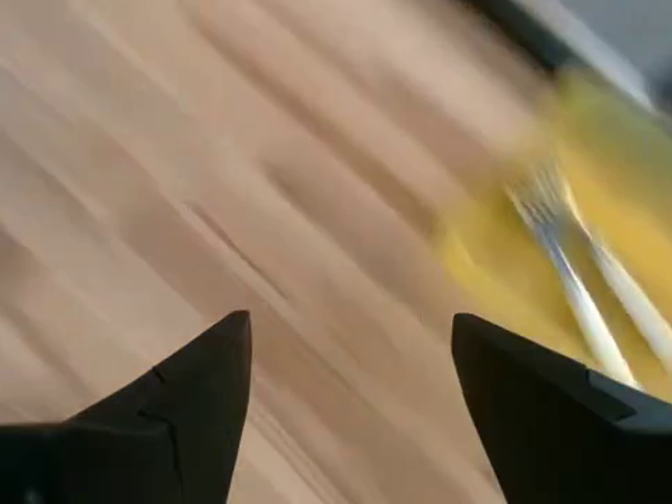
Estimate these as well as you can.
From the camera, how far is the point at [363, 361]?
28.7 cm.
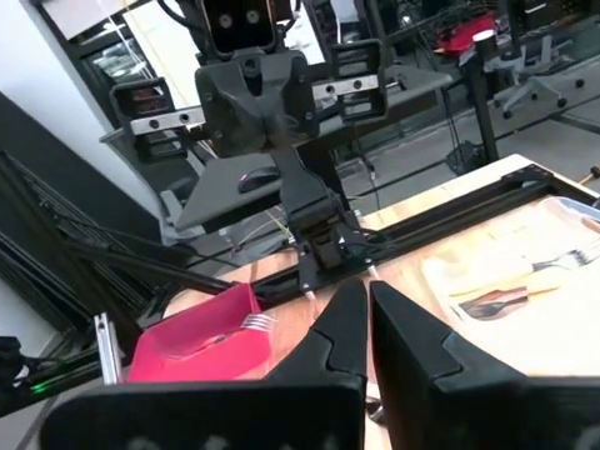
From the camera, how far is the point at [61, 84]?
314.4 cm.
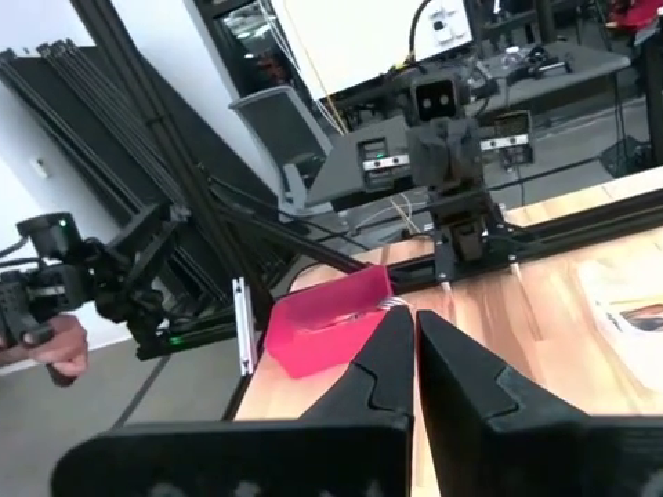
From the camera, how far is the point at [24, 39]?
273.5 cm.
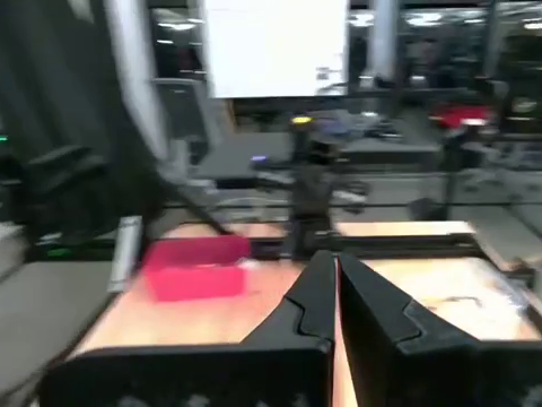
From the camera, how far is the point at [340, 69]?
296.0 cm.
